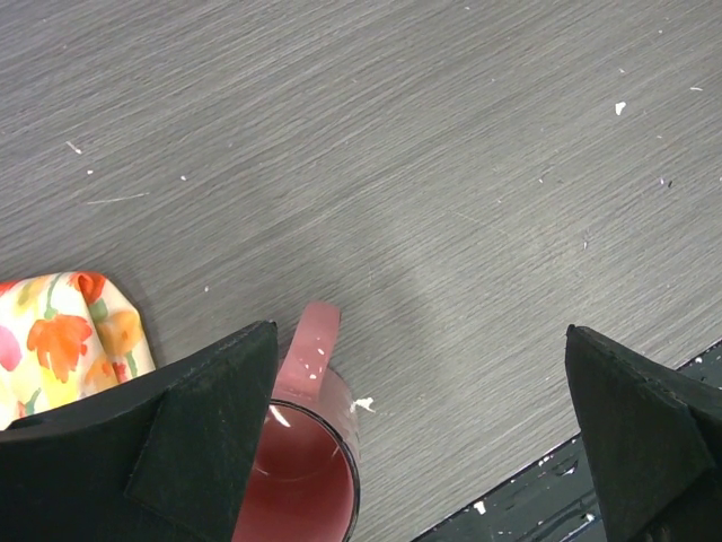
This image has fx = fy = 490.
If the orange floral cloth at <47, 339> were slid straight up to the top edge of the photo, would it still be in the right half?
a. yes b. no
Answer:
b
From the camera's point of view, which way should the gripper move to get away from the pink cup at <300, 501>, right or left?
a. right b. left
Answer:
a
